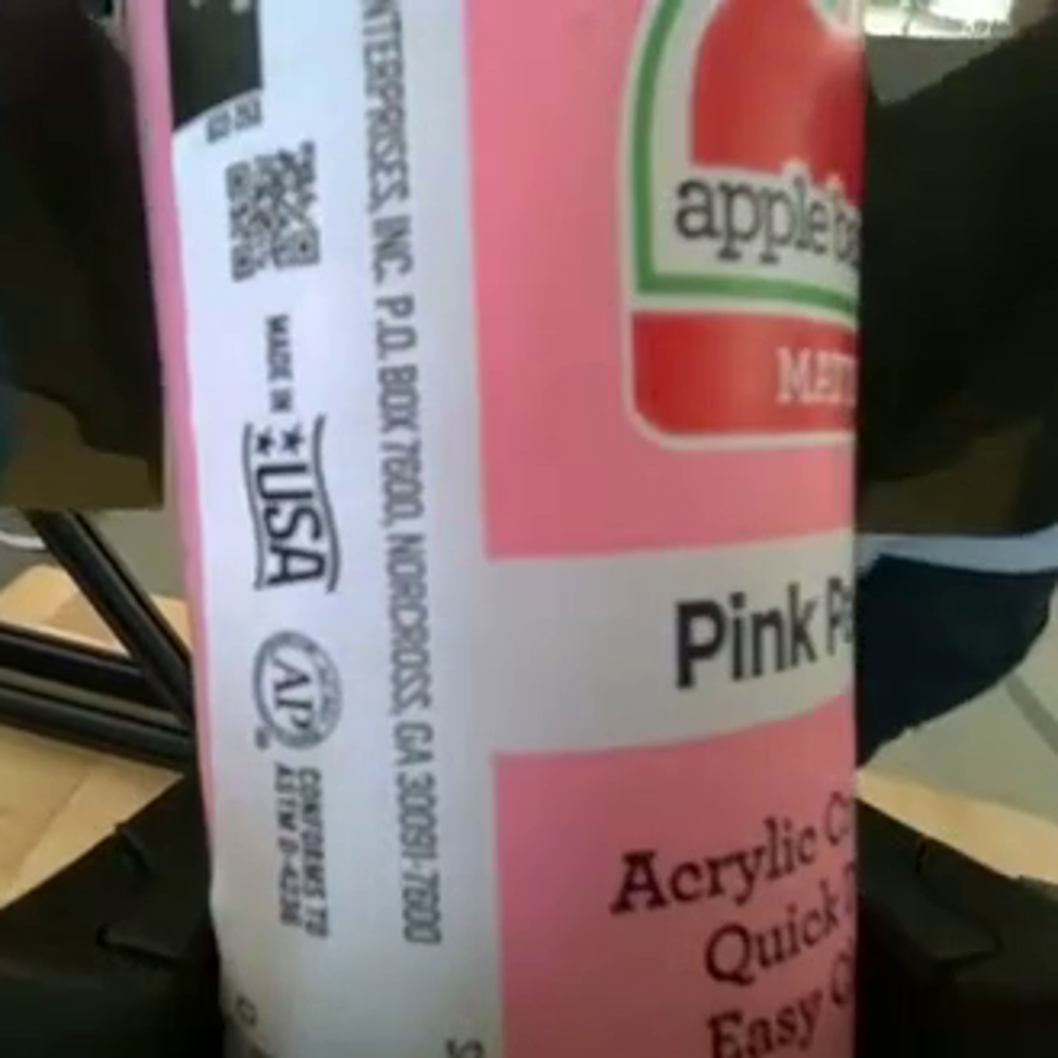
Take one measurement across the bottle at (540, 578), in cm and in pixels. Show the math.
Real span: about 3.9 cm
Edges: (188, 578), (850, 578)
Span in pixels = 850 - 188 = 662 px
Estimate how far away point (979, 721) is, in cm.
267.7
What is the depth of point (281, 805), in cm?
5.8
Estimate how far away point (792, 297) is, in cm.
5.6
